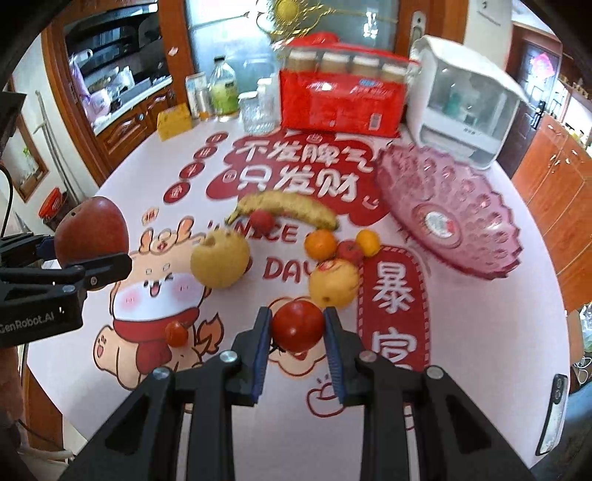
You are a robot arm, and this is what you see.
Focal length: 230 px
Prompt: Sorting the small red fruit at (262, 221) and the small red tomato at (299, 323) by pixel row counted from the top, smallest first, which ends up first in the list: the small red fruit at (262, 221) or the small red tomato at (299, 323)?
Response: The small red fruit.

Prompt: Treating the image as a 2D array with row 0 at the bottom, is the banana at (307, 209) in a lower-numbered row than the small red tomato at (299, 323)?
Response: No.

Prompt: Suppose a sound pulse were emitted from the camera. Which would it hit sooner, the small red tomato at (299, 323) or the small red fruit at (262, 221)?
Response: The small red tomato.

